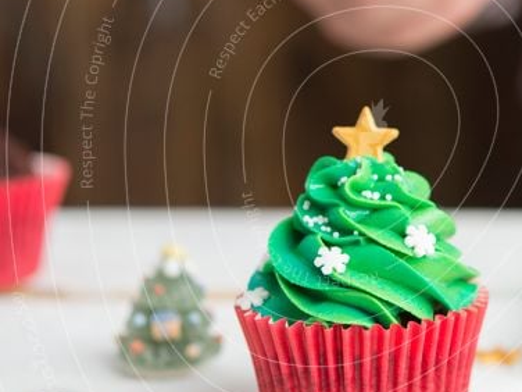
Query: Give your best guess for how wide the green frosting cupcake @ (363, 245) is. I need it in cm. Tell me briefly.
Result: Around 6.1 cm, I'd say.
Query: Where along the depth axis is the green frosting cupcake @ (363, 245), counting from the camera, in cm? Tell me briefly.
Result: Around 54.9 cm.
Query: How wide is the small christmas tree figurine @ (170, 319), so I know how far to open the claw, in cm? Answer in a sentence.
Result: It measures about 3.0 cm.
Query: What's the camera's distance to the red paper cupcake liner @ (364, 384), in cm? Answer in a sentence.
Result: The red paper cupcake liner @ (364, 384) sits about 54.8 cm away.
